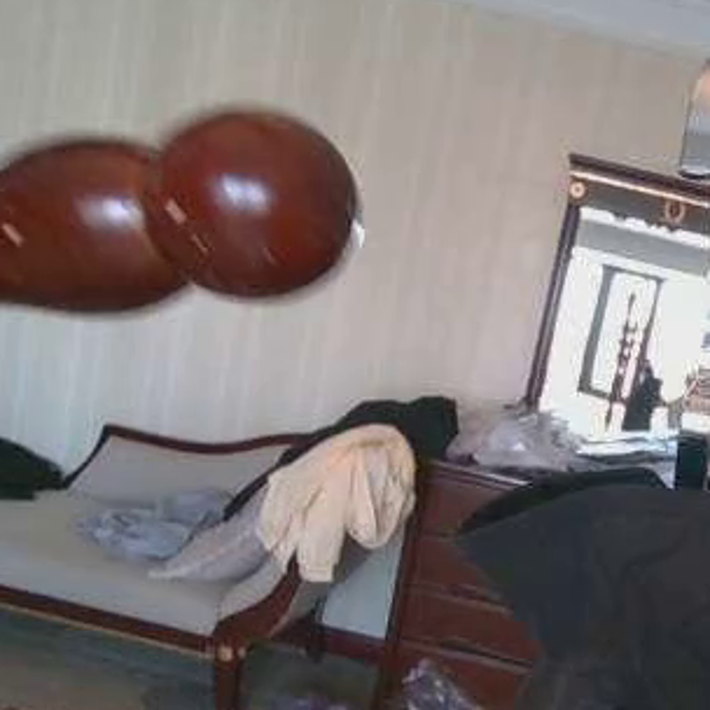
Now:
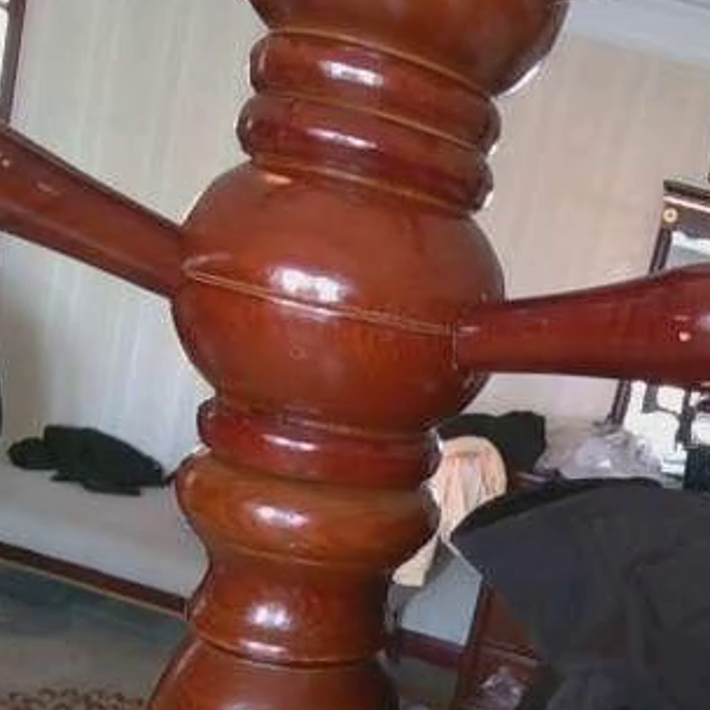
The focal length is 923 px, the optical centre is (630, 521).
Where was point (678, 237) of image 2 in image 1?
[587, 211]
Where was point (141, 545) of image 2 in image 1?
[31, 551]
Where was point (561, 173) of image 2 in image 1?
[464, 149]
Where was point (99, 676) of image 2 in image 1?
out of view
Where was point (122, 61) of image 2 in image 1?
out of view
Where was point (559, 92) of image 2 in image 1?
[458, 64]
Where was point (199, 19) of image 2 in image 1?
out of view
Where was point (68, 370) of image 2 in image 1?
out of view
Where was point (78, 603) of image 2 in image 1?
out of view
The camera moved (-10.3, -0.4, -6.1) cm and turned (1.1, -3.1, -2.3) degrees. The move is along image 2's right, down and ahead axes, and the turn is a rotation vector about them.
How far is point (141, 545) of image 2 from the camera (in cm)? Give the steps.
In image 1: (31, 551)
Lens distortion: too large to triangulate
Depth by eye ≈ 282.0 cm
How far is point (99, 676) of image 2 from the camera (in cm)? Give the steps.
In image 1: out of view, so can't triangulate
Depth by eye ≈ 273.5 cm
